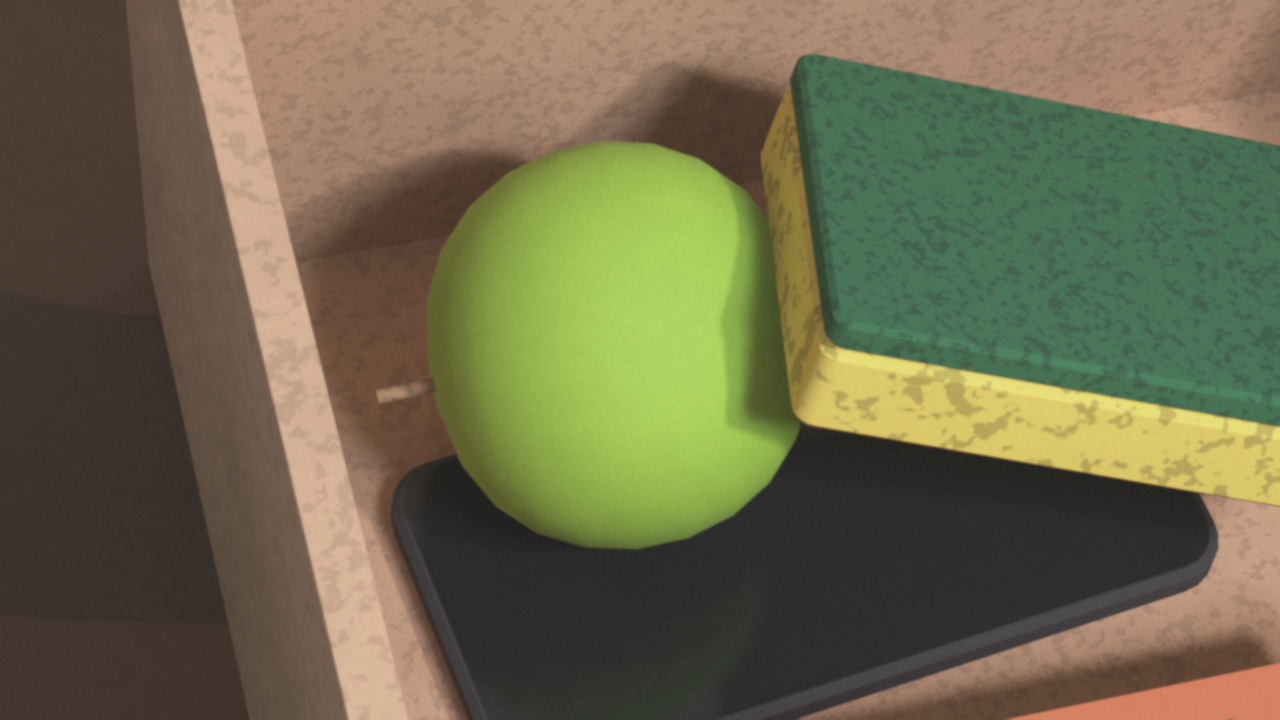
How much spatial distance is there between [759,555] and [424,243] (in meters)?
0.09

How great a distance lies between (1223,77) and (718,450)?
0.547ft

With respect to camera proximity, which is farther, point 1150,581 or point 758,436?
point 1150,581

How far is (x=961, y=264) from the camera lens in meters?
0.59

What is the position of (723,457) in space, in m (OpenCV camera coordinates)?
(0.014, 0.016, 0.605)

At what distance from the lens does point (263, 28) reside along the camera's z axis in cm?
62.1

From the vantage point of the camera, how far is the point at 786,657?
2.096 feet

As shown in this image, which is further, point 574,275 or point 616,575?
point 616,575

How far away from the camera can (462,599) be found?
641 mm

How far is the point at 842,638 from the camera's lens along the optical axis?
64.2 centimetres

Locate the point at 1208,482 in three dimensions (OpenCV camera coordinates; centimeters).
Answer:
(9.4, 2.0, 59.7)

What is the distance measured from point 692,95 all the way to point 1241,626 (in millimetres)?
141

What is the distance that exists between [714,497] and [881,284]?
0.06 meters

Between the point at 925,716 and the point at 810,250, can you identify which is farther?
the point at 925,716

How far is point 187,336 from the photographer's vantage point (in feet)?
2.02

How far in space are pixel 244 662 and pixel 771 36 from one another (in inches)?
5.92

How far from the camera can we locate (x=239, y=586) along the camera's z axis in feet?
1.98

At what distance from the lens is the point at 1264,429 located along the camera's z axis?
23.26 inches

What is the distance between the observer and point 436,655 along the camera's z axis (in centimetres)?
64.4

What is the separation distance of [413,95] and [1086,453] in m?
0.14

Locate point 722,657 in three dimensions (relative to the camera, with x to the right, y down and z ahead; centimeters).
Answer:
(1.5, 5.3, 63.8)
